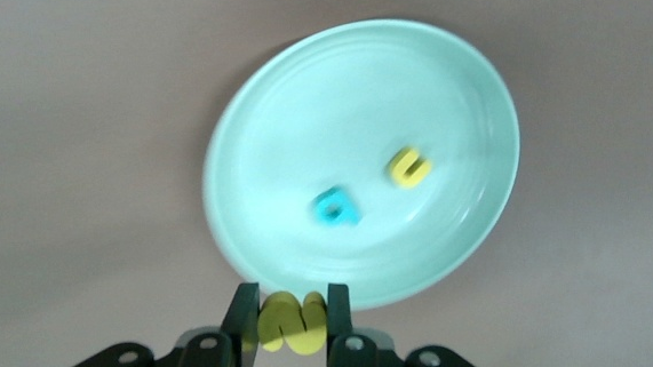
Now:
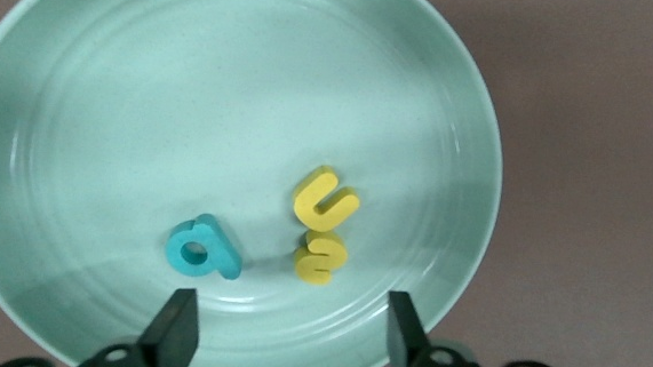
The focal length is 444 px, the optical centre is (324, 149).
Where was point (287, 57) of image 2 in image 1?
[382, 84]
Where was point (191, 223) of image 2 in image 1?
[328, 193]
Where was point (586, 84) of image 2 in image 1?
[565, 70]
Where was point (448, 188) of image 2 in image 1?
[486, 148]
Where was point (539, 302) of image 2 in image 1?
[551, 215]
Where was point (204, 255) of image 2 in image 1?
[338, 212]
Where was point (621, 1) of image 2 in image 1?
[581, 16]
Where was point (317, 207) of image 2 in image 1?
[406, 173]
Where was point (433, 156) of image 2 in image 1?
[475, 130]
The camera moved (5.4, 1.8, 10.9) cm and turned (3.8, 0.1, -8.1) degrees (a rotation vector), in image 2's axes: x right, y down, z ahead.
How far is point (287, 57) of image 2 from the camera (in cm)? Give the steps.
Same point in image 1: (382, 84)
Lens distortion: small
Without the rotation = (382, 84) rotated by (-3.8, -0.1, 8.1) degrees = (387, 122)
Shift in x = 387 - 287 = 100 px
Pixels from centre = 387 - 324 = 63 px
Depth = (focal length × move right - pixels from centre × move ahead) / shift = (444 × 5.4 - 63 × 10.9) / 100 = (2397.6 - 686.7) / 100 = 1710.9 / 100 = 17.1 cm
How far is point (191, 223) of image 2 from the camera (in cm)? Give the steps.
Same point in image 1: (328, 193)
Lens distortion: small
Without the rotation = (328, 193) rotated by (-3.8, -0.1, 8.1) degrees = (319, 223)
Shift in x = 319 - 191 = 128 px
Pixels from centre = 319 - 324 = -5 px
Depth = (focal length × move right - pixels from centre × move ahead) / shift = (444 × 5.4 - (-5) × 10.9) / 128 = (2397.6 - (-54.5)) / 128 = 2452.1 / 128 = 19.2 cm
